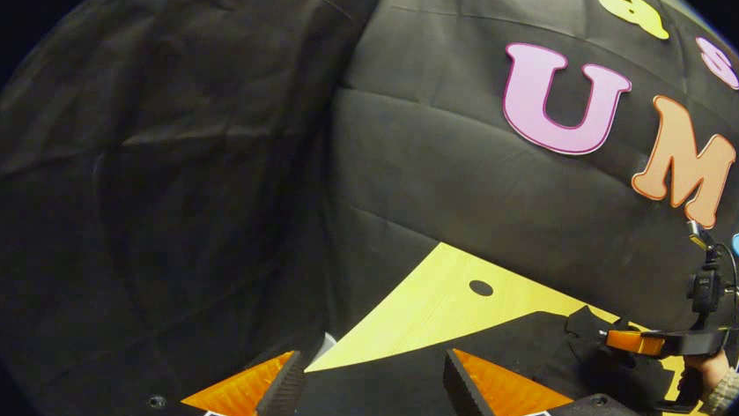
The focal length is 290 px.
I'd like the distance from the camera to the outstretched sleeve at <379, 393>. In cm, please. 23.5 cm
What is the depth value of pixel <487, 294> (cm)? 46.1 cm
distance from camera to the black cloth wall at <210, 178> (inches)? 16.2 in
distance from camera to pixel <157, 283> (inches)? 13.3 in
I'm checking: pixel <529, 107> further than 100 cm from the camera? no
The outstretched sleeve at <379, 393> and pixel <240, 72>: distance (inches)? 22.6 in
